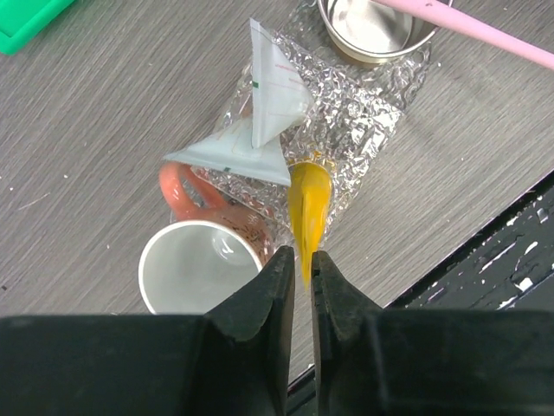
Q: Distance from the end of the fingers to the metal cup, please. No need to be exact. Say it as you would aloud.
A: Two hundred twelve millimetres
